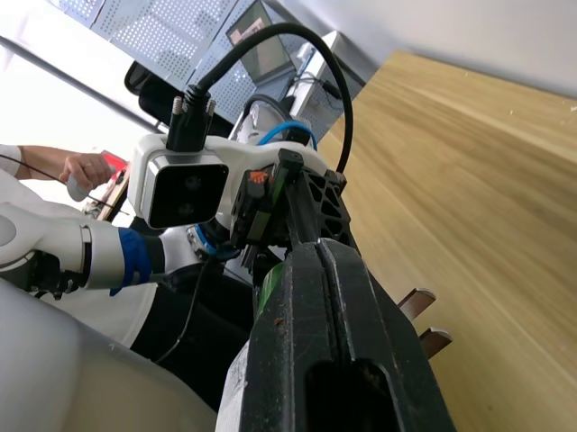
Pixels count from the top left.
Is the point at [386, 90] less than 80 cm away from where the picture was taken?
Yes.
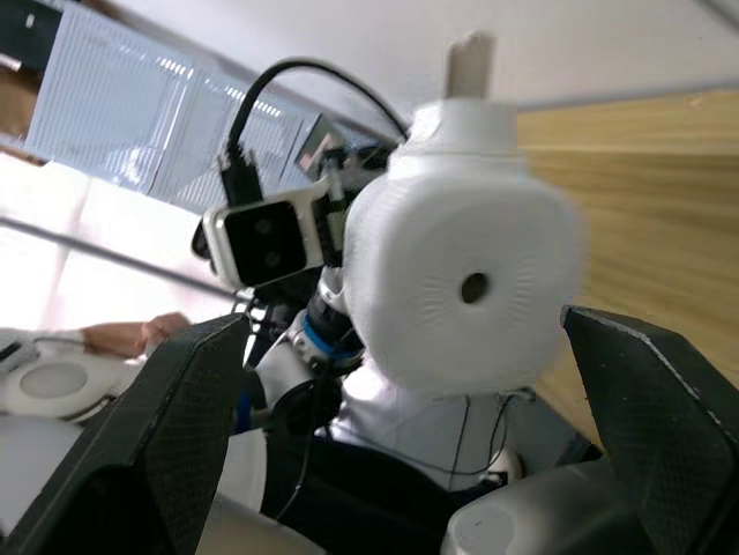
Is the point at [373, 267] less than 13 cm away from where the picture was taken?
Yes.
